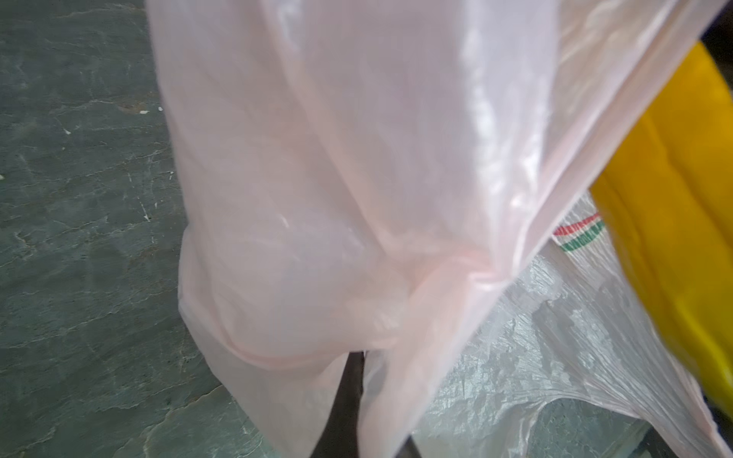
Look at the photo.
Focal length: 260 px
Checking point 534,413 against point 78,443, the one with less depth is point 78,443.
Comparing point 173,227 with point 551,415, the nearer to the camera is point 173,227.
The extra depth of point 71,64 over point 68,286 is 2.7 in.
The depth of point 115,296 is 7.6 in.
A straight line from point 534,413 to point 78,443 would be 14.8 in long.
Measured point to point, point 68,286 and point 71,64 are 8.4 in apart.
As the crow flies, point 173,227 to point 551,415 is 16.5 in.
